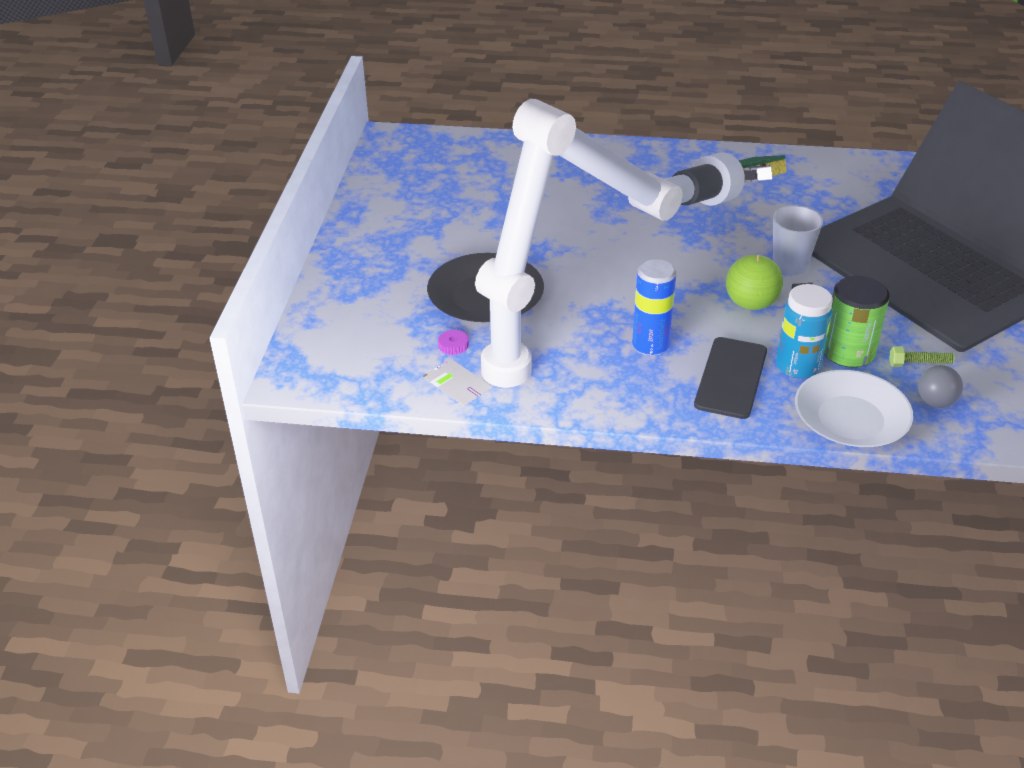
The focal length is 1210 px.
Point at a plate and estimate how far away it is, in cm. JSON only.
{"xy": [854, 408], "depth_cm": 161.5}
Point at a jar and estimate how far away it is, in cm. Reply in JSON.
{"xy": [804, 331], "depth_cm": 160.8}
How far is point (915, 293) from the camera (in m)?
1.794
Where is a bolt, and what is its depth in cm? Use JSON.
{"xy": [919, 357], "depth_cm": 167.5}
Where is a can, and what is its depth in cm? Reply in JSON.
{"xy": [856, 321], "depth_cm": 162.8}
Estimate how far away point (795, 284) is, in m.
1.771
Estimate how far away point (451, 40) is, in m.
3.960
